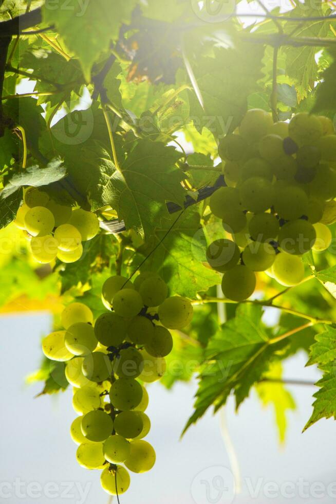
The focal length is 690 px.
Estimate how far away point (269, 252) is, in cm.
37.2
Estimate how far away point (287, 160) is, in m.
0.350
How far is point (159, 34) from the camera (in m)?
0.354
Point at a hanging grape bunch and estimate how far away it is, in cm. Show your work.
Location: (117, 372)
Edge pixels: (104, 489), (130, 281)
Size in pixels = √((130 - 104)² + (489 - 281)²) = 210 px
Actual size ≈ 12.6 cm
Depth = focal length × actual size / size in pixels = 690 × 12.6 / 210 = 41.4 cm
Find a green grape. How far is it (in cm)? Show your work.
Location: (297, 237)
Edge pixels: (279, 246), (314, 229)
Size in pixels = √((314 - 279)² + (246 - 229)²) = 39 px
Actual size ≈ 1.9 cm
Depth = focal length × actual size / size in pixels = 690 × 1.9 / 39 = 33.6 cm
